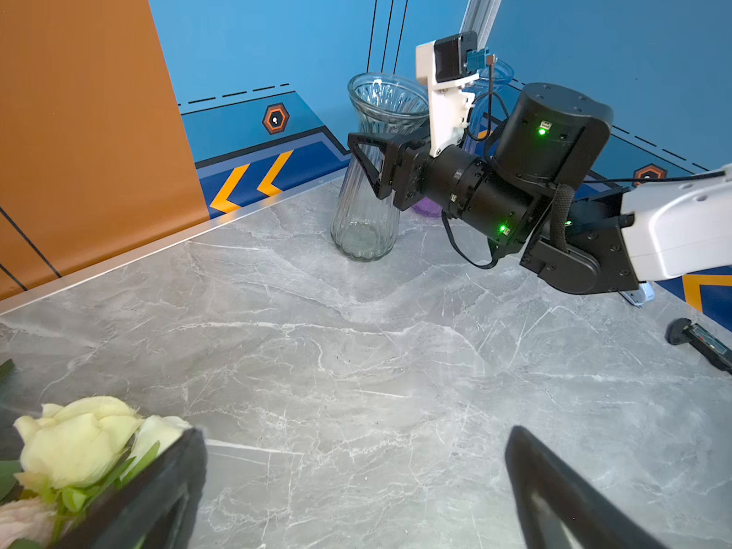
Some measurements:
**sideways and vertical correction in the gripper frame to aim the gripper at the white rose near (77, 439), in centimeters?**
left by 20.8cm and down by 11.9cm

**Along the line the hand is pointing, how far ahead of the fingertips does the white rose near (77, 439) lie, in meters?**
roughly 0.087m

